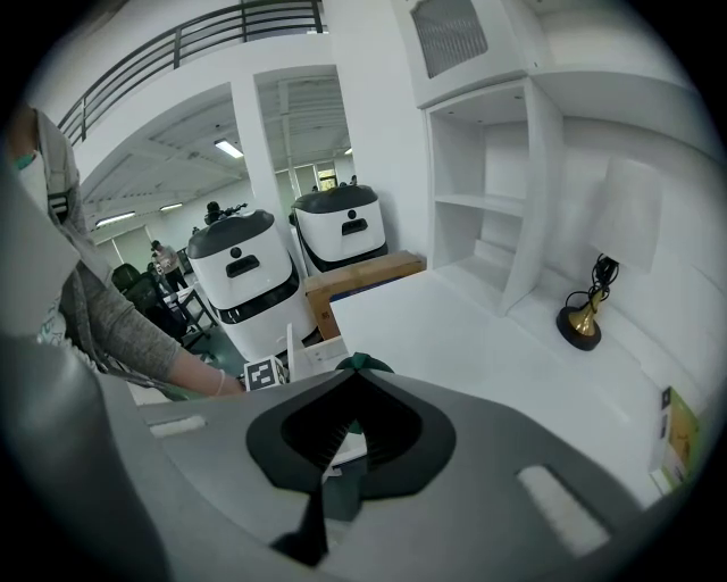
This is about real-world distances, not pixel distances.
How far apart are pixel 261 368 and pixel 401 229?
108.9cm

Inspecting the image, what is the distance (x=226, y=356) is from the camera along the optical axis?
4.456 ft

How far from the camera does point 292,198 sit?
4.633 meters

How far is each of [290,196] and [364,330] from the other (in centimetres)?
544.6

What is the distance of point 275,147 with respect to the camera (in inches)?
118.24

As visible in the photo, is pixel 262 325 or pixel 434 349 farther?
pixel 262 325

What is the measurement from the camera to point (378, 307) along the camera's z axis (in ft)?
1.546

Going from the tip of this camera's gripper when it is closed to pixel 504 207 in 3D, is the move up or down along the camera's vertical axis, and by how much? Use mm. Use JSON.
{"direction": "up", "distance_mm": 209}

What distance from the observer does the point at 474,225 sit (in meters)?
0.539

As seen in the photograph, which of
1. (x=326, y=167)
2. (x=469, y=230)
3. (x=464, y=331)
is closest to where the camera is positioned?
(x=464, y=331)

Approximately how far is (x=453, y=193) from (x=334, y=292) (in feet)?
2.039

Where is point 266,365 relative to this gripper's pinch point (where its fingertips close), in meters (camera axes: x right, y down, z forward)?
(-0.173, 0.099, 0.181)

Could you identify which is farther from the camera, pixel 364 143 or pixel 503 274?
pixel 364 143

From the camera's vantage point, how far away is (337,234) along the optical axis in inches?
37.61

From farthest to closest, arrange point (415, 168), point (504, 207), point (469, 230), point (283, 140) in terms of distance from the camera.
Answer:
point (283, 140) > point (415, 168) > point (469, 230) > point (504, 207)

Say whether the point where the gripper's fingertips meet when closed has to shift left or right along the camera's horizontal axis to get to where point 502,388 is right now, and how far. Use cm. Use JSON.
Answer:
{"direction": "right", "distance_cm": 26.2}

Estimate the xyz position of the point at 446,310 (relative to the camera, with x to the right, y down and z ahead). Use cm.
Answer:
(22.6, 6.4, 41.5)

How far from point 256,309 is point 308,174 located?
5.045m

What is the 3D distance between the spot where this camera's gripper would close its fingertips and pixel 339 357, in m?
0.521

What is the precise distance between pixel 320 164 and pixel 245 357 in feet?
17.123

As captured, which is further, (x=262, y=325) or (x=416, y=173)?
(x=262, y=325)

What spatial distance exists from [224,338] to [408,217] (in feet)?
7.054

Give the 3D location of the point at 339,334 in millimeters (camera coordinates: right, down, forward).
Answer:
(-117, 271, 930)

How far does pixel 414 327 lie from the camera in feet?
1.279

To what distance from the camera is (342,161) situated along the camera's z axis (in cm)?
435.8

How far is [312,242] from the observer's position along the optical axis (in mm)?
1000

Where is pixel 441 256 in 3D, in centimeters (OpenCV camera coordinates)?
(27.7, -10.2, 54.7)
